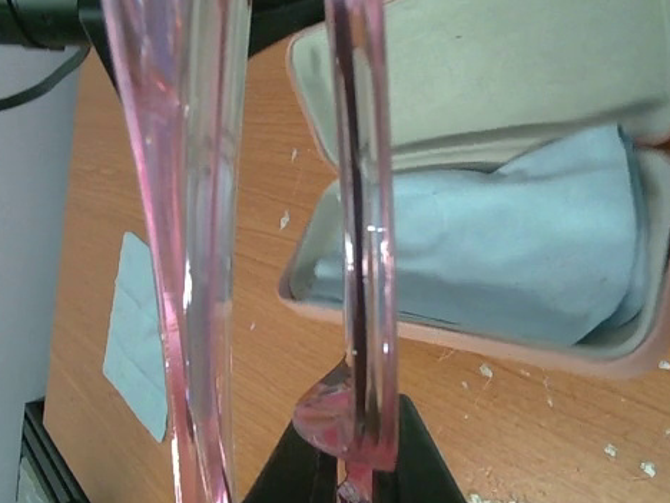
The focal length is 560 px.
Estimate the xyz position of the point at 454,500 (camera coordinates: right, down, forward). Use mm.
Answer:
(13, 27, 62)

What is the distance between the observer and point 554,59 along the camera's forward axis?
7.50 inches

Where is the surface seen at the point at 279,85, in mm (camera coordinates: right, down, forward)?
(-33, -99, 331)

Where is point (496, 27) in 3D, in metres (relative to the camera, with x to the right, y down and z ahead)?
(0.060, -0.083, 0.202)

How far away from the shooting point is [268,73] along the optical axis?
1.116ft

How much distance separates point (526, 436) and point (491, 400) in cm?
1.8

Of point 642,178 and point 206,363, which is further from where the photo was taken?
point 642,178

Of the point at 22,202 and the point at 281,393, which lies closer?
the point at 281,393

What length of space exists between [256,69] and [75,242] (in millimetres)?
371

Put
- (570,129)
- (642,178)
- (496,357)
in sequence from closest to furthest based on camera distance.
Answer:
(642,178) → (570,129) → (496,357)

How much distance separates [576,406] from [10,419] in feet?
2.491

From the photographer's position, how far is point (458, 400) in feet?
0.763

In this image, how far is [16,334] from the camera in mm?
717

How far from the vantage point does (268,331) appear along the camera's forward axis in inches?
13.22

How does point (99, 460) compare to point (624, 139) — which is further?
point (99, 460)

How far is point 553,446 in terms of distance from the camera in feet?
0.660

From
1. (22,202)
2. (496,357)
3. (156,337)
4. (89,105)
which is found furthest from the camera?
(22,202)

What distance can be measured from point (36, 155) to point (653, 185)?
2.284ft

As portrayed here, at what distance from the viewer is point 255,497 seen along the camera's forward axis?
0.206 feet

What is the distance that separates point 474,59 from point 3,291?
679 millimetres

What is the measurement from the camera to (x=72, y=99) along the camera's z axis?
27.15 inches

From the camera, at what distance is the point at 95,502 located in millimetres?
549

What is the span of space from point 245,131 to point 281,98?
0.041 metres
